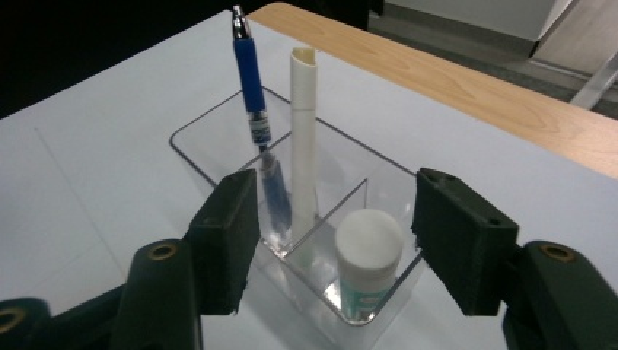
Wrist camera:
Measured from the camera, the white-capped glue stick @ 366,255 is 114 mm away.
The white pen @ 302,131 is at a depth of 156 mm.
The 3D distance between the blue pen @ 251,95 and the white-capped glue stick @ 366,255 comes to 110 mm.
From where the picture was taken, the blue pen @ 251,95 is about 177 mm away.
